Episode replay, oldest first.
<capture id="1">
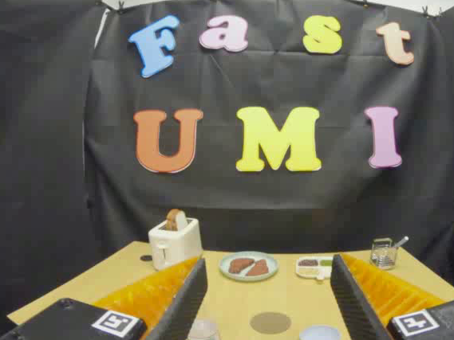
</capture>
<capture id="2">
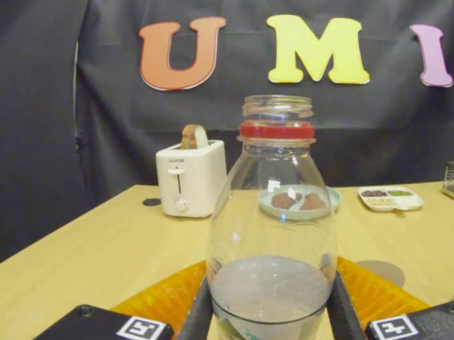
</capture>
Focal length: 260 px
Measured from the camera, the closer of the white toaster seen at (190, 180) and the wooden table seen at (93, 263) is the wooden table.
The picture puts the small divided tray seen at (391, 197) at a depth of 21.9 inches.
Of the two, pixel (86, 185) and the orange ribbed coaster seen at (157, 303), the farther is pixel (86, 185).
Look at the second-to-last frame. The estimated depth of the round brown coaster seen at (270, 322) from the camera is 20.1 inches.
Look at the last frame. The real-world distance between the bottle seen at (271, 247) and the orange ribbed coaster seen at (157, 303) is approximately 2.3 inches.
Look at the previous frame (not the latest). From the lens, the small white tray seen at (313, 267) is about 30.6 inches away.
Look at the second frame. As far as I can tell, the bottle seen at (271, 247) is 3.8 inches from the camera.
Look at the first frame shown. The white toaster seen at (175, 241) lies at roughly 30.3 inches from the camera.
